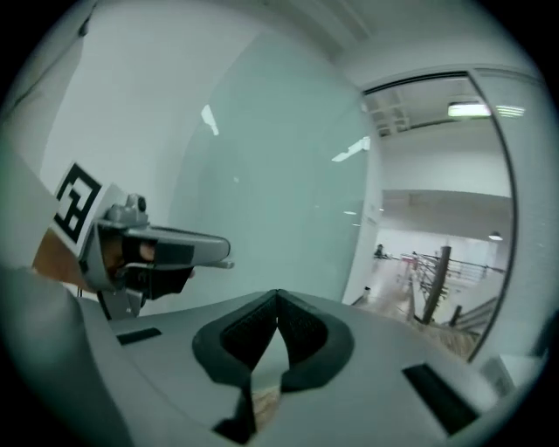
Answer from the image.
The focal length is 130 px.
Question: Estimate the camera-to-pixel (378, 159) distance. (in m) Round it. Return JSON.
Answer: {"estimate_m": 1.9}

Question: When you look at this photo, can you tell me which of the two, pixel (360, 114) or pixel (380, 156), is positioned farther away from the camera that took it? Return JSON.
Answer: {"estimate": "pixel (380, 156)"}

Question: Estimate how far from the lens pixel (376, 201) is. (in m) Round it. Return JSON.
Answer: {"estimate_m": 1.9}

